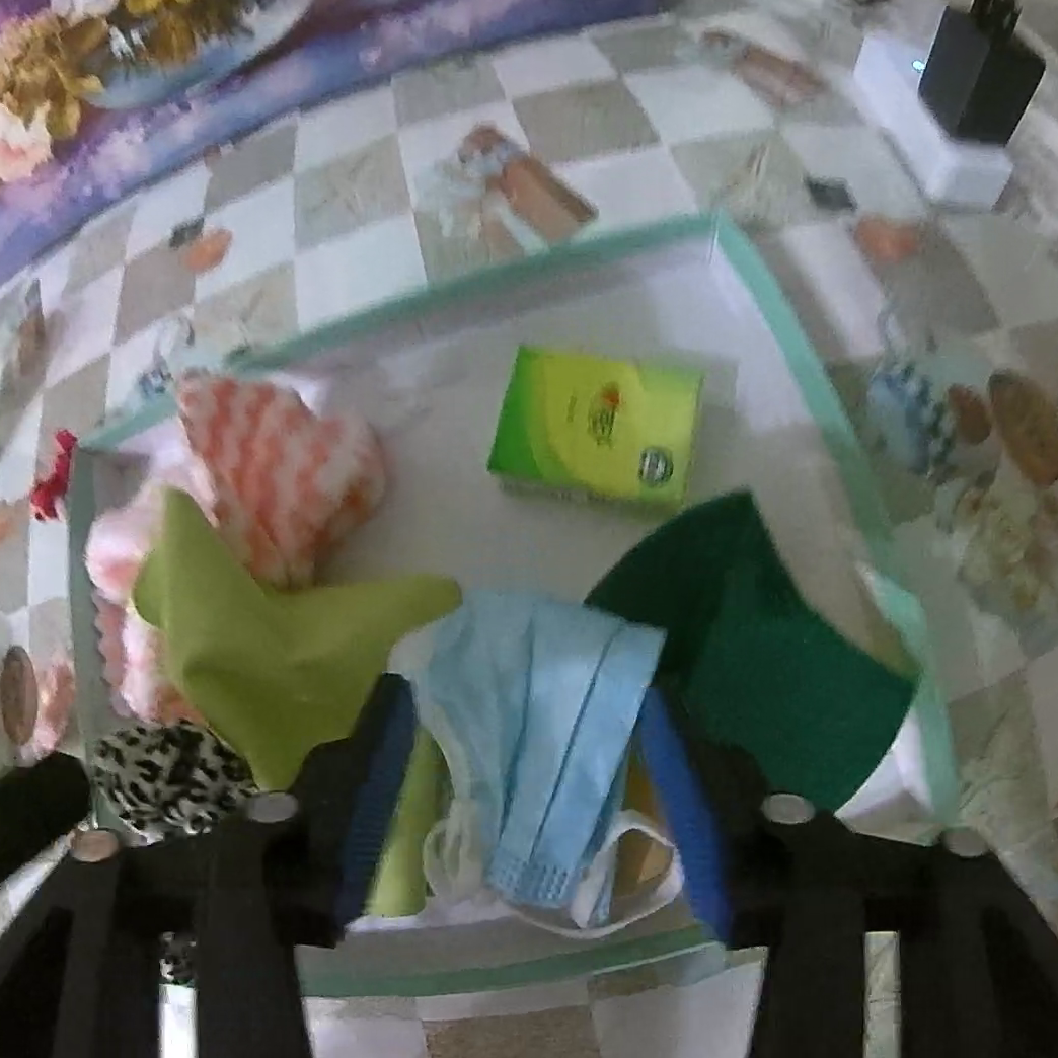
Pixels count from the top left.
### Looking at the gripper camera image, is the green tissue pack wider than 10 cm? Reply YES or NO.
NO

### Toward the dark green sponge cloth at (766,654): must the lime green cloth at (270,633) shift left or right in the frame?
right

### To place the light blue face mask at the scrunchie, which direction across the image would it travel, left or right?
left

